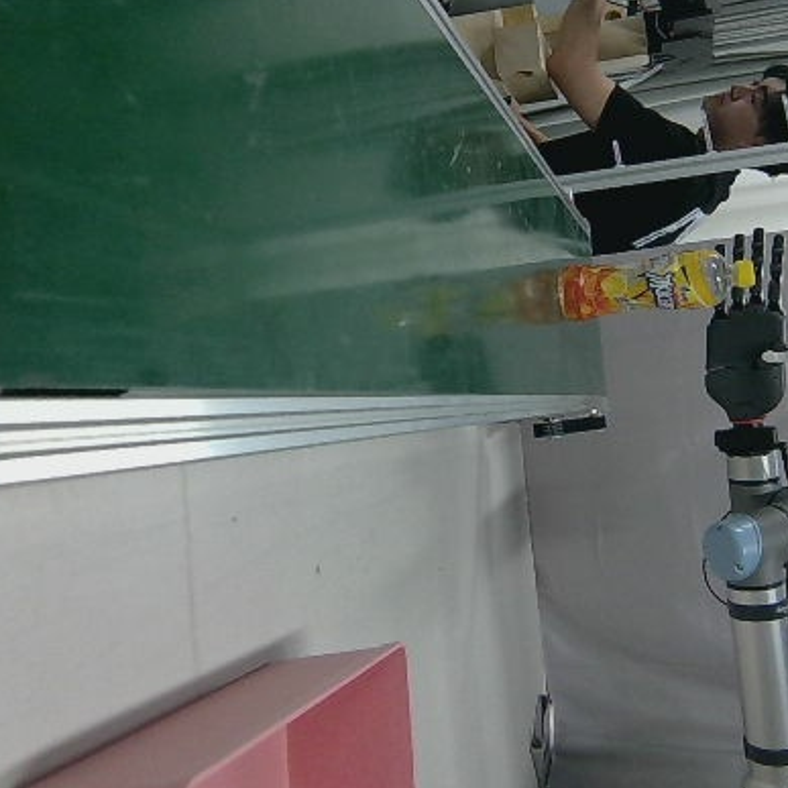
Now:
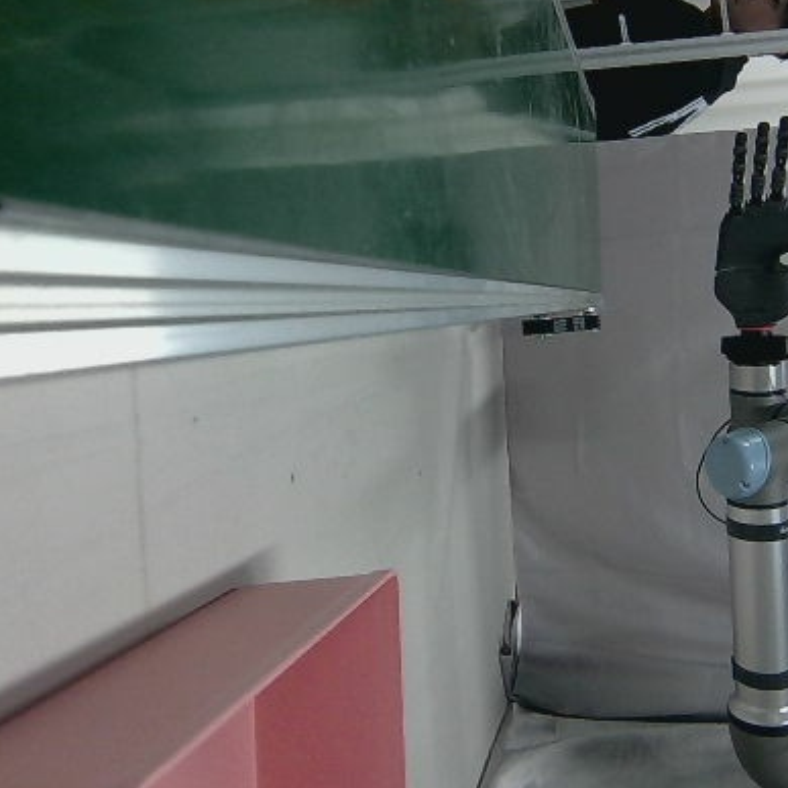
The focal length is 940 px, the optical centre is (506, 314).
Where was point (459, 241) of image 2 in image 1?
[422, 368]
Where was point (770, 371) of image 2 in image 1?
[763, 461]
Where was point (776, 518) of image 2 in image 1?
[773, 598]
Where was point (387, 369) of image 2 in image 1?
[404, 473]
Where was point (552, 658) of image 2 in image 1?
[584, 752]
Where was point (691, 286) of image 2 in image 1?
[693, 384]
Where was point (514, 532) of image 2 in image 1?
[541, 628]
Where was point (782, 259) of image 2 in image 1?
[765, 357]
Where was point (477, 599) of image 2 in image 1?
[503, 691]
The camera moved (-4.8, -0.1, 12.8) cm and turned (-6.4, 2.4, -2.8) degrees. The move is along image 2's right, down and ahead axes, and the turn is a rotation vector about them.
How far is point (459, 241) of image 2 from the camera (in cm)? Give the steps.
Same point in image 1: (422, 368)
Lens distortion: small
With the camera's turn undone = (422, 368) rotated by (6.4, -2.4, 2.8) degrees = (382, 258)
Disparity in x = 382 − 459 = -77 px
Pixels from centre = 382 − 506 = -124 px
Depth = (focal length × move right − pixels from centre × move ahead) / disparity = (940 × (-4.8) − (-124) × 12.8) / (-77) = (-4512 − (-1587.2)) / (-77) = -2924.8 / (-77) = 38.0 cm
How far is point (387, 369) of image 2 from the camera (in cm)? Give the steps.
Same point in image 1: (404, 473)
Lens distortion: small
With the camera's turn undone = (404, 473) rotated by (6.4, -2.4, 2.8) degrees = (360, 361)
Disparity in x = 360 − 387 = -27 px
Pixels from centre = 360 − 506 = -146 px
Depth = (focal length × move right − pixels from centre × move ahead) / disparity = (940 × (-4.8) − (-146) × 12.8) / (-27) = (-4512 − (-1868.8)) / (-27) = -2643.2 / (-27) = 97.9 cm
